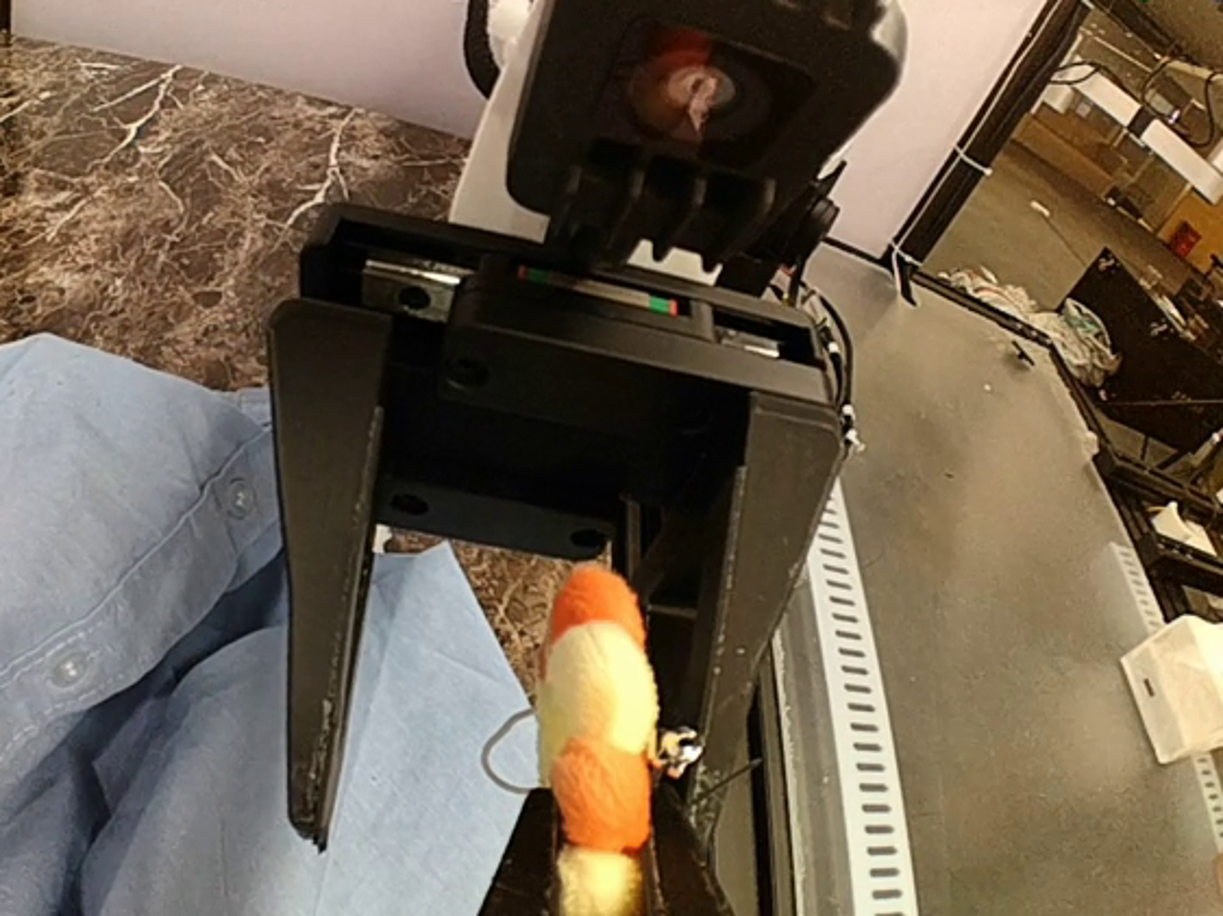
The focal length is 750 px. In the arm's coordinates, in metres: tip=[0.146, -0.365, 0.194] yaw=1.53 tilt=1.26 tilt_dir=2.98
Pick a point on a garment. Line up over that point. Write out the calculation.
Garment: pixel (88, 601)
Where the gripper would land: (584, 825)
Error right in the image ≈ -0.104 m
Error up in the image ≈ 0.054 m
Image right, in the arm's axes = (cos(yaw), sin(yaw)) = (cos(1.53), sin(1.53)) = (0.041, 0.999)
Image up, in the arm's axes = (-sin(yaw), cos(yaw)) = (-0.999, 0.041)
Move = error right * image right + error up * image up = -0.104 * (0.041, 0.999) + 0.054 * (-0.999, 0.041) = (-0.058, -0.102) m
New position = tip + move = (0.146, -0.365) + (-0.058, -0.102) = (0.088, -0.467) m
Length of the move = sqrt((-0.058)^2 + (-0.102)^2) = 0.117 m
Lined up to begin with (within 0.02 m)? 0.117 >= 0.02, so no
